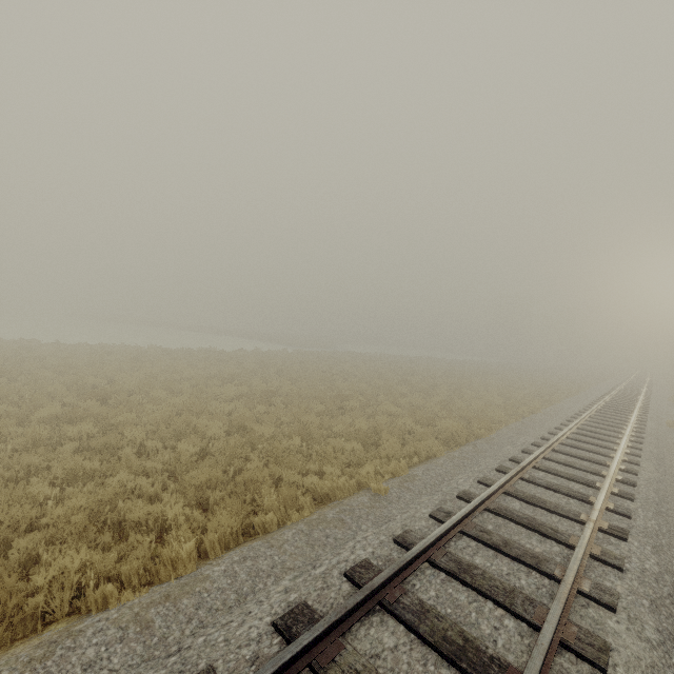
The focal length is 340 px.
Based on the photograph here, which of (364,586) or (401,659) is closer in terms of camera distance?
(401,659)

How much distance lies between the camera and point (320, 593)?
12.9 feet

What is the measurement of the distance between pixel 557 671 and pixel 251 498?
5.10m

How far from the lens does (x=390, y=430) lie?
11.9 m

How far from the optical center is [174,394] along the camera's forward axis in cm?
1372

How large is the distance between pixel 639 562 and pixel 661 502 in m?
3.59

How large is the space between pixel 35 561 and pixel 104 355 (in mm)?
18211

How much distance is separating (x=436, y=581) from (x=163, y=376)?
16.0 m

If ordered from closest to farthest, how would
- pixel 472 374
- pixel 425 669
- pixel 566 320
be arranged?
1. pixel 425 669
2. pixel 472 374
3. pixel 566 320

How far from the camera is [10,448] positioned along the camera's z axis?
24.3 feet

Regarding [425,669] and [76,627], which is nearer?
[425,669]

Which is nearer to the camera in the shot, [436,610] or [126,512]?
[436,610]

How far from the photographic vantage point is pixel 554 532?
5.61m

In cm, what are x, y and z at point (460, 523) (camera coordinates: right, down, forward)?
(202, 306, 551)

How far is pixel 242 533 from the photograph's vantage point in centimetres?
583

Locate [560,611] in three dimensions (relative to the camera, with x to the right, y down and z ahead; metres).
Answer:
(2.47, 3.03, 3.72)

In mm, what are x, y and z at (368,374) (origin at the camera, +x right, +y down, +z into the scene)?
(2207, 2656, 23938)

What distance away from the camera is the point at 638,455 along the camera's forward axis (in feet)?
34.0

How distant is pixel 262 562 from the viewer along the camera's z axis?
4.51 meters

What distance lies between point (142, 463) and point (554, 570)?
8.29 metres

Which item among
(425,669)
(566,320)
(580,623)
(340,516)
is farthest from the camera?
(566,320)
